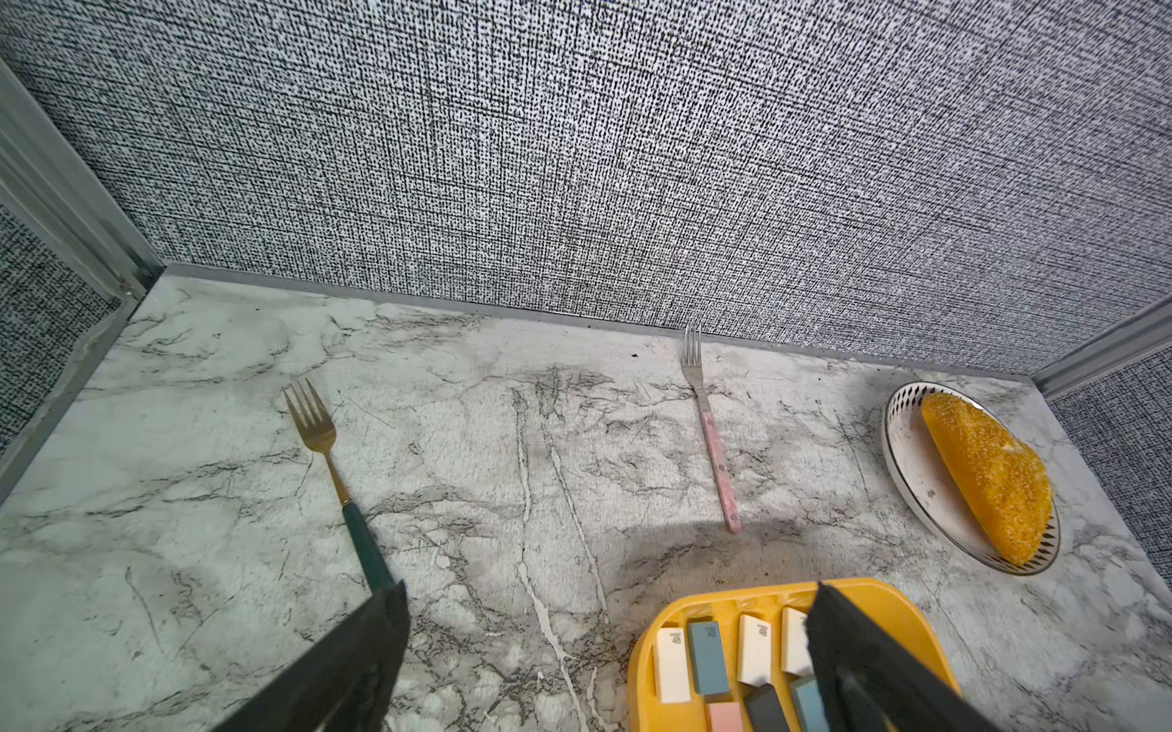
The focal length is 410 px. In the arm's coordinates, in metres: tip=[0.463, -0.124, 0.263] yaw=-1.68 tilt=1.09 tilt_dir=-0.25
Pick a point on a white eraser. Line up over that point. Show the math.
White eraser: at (754, 659)
Going straight down, the gripper lands at: (513, 648)
Offset right in the image ≈ 0.181 m
Offset up in the image ≈ -0.005 m
Image right, in the arm's axes = (cos(yaw), sin(yaw)) = (cos(-1.68), sin(-1.68)) = (-0.109, -0.994)
Image up, in the arm's axes = (-sin(yaw), cos(yaw)) = (0.994, -0.109)
Move = offset right × image right + offset up × image up = 0.181 × (-0.109, -0.994) + (-0.005) × (0.994, -0.109) = (-0.025, -0.179) m
New position = tip + move = (0.463, -0.124) + (-0.025, -0.179) = (0.438, -0.303) m
Length of the move = √((-0.025)² + (-0.179)²) = 0.181 m
Already lined up (within 0.02 m)? 0.181 ≥ 0.02, so no
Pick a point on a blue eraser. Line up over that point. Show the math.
Blue eraser: at (705, 646)
Going straight down, the gripper lands at: (513, 648)
Offset right in the image ≈ 0.141 m
Offset up in the image ≈ 0.002 m
Image right, in the arm's axes = (cos(yaw), sin(yaw)) = (cos(-1.68), sin(-1.68)) = (-0.109, -0.994)
Image up, in the arm's axes = (-sin(yaw), cos(yaw)) = (0.994, -0.109)
Move = offset right × image right + offset up × image up = 0.141 × (-0.109, -0.994) + 0.002 × (0.994, -0.109) = (-0.013, -0.140) m
New position = tip + move = (0.463, -0.124) + (-0.013, -0.140) = (0.450, -0.264) m
Length of the move = √((-0.013)² + (-0.140)²) = 0.141 m
Already lined up (within 0.02 m)? 0.141 ≥ 0.02, so no
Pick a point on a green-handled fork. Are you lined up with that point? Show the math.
Green-handled fork: at (315, 425)
Going straight down, the gripper lands at: (513, 648)
Offset right in the image ≈ -0.178 m
Offset up in the image ≈ 0.144 m
Image right, in the arm's axes = (cos(yaw), sin(yaw)) = (cos(-1.68), sin(-1.68)) = (-0.109, -0.994)
Image up, in the arm's axes = (-sin(yaw), cos(yaw)) = (0.994, -0.109)
Move = offset right × image right + offset up × image up = -0.178 × (-0.109, -0.994) + 0.144 × (0.994, -0.109) = (0.163, 0.161) m
New position = tip + move = (0.463, -0.124) + (0.163, 0.161) = (0.626, 0.037) m
Length of the move = √(0.163² + 0.161²) = 0.229 m
Lined up (within 0.02 m)? 0.229 ≥ 0.02, so no
